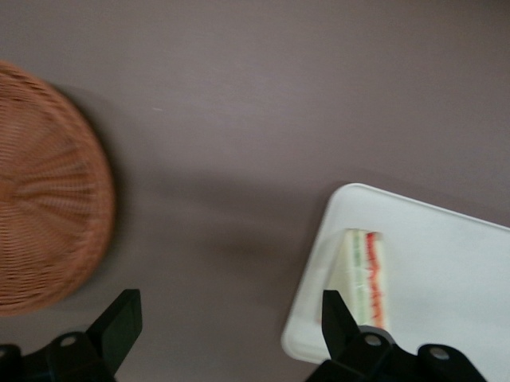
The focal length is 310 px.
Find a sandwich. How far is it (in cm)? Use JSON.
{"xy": [365, 275], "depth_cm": 37.5}
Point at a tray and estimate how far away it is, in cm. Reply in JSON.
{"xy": [446, 263], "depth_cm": 43.2}
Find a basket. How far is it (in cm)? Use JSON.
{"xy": [49, 215], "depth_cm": 38.5}
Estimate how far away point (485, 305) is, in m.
0.45
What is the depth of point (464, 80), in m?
0.39
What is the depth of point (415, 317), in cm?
44.6
